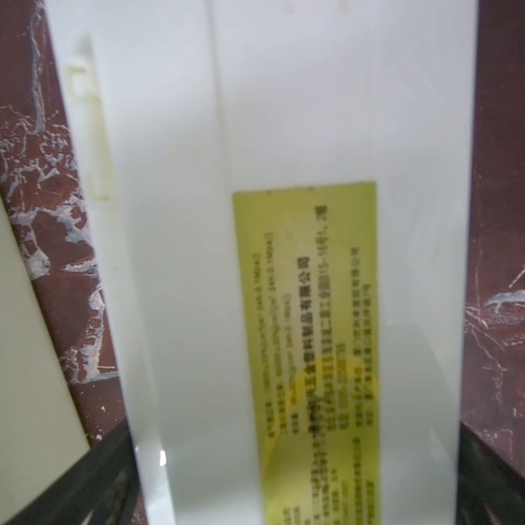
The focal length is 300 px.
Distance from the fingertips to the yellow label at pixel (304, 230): 3 inches.
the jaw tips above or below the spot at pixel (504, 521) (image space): Above.
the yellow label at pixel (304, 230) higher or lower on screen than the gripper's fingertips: Higher.
